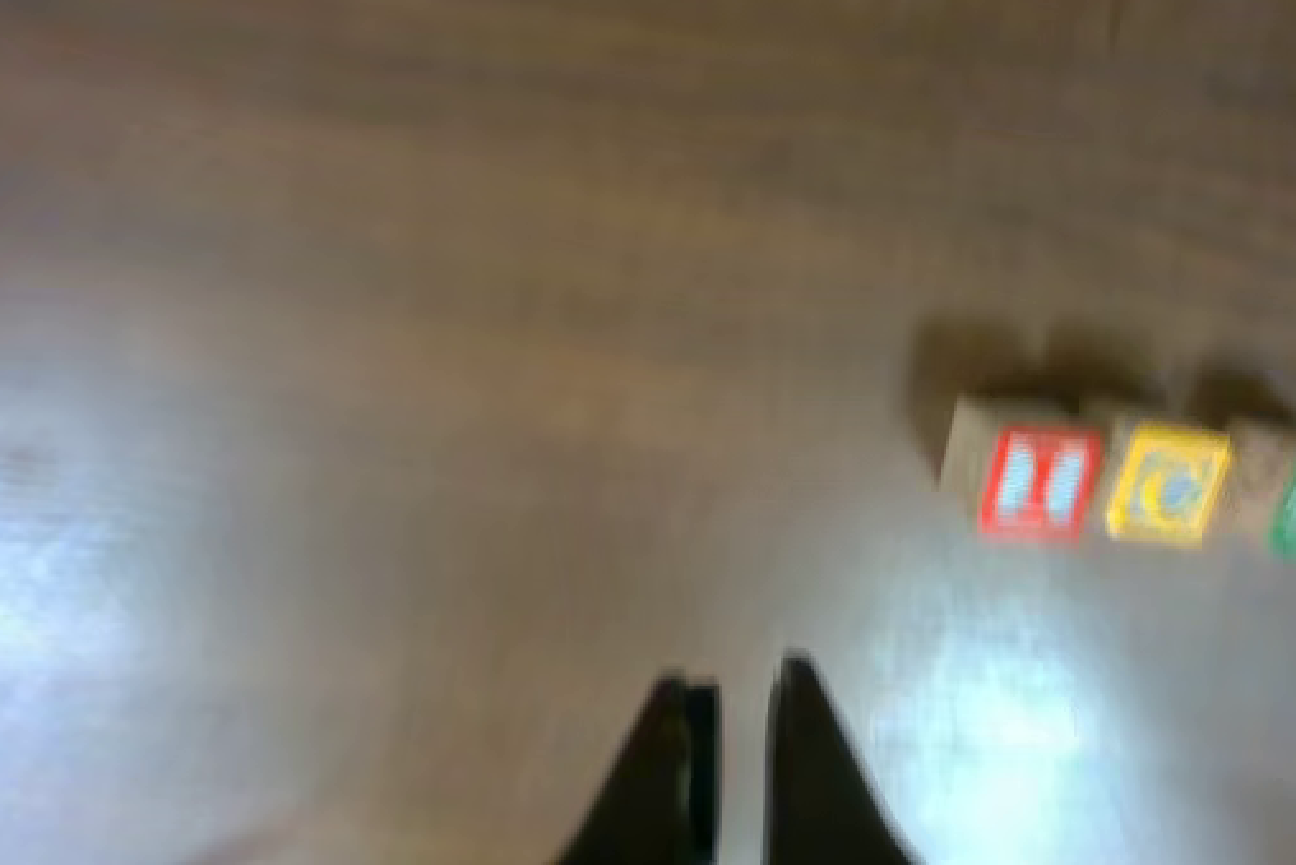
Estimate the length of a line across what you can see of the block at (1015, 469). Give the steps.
Actual size ≈ 4.4 cm
Endpoints: (945, 458), (1093, 482)
Size in pixels = √((1093 − 945)² + (482 − 458)²) = 150 px
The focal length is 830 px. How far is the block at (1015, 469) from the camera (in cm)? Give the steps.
Distance = focal length × actual size ÷ size in pixels = 830 × 4.4 ÷ 150 = 24.3 cm
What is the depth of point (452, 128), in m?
0.214
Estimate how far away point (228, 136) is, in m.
0.209
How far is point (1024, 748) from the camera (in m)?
0.295
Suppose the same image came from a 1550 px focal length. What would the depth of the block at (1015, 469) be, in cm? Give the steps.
Distance = focal length × actual size ÷ size in pixels = 1550 × 4.4 ÷ 150 = 45.5 cm
